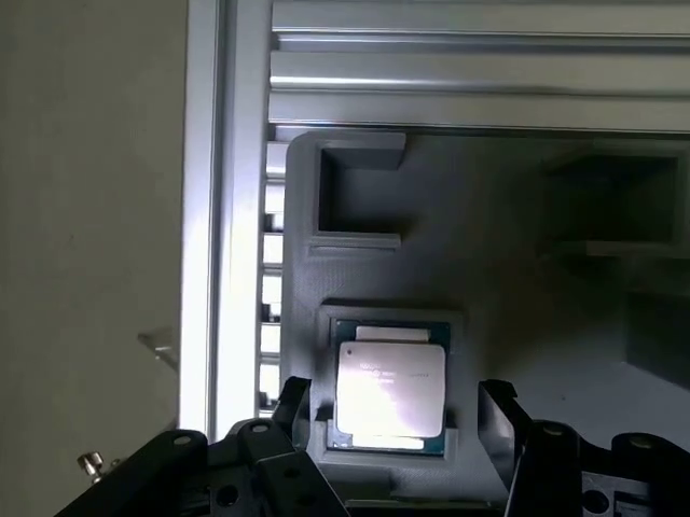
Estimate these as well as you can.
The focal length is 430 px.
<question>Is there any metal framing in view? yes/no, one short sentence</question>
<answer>Yes, silver metal rails run along the left side and top of the photo.</answer>
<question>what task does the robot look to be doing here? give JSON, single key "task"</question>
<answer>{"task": "picking up or placing a CPU in a holder tray"}</answer>
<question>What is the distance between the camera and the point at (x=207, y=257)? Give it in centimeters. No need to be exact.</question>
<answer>19 centimeters</answer>
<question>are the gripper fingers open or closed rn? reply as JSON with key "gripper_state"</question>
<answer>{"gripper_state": "open"}</answer>
